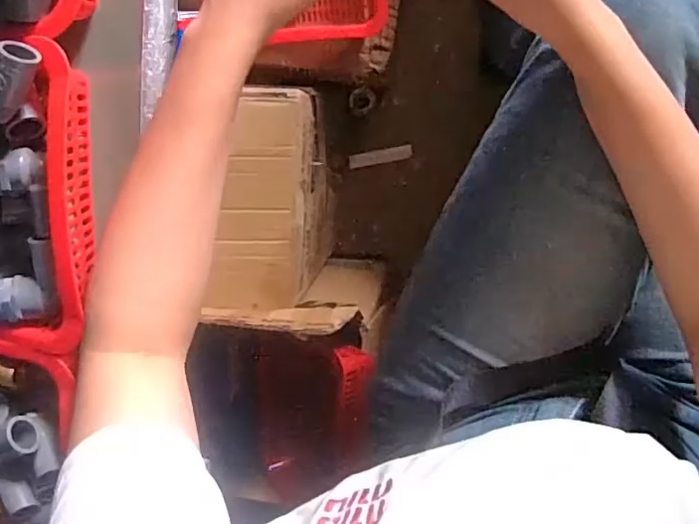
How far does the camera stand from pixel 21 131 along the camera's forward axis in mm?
341

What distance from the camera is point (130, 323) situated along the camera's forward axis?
345mm

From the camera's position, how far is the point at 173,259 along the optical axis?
35.4 cm

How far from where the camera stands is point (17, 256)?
38.1 centimetres

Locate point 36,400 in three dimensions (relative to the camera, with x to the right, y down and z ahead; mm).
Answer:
(-231, 111, 413)

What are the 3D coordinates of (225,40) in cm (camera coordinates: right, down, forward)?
(-7.0, -13.0, 33.8)

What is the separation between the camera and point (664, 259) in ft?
1.177

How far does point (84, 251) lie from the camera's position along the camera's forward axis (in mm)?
389

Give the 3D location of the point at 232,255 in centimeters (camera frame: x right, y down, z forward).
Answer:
(-14.1, -0.7, 73.1)

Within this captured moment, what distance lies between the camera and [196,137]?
0.346 m

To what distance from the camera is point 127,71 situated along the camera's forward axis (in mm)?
382

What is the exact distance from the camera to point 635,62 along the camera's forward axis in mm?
325
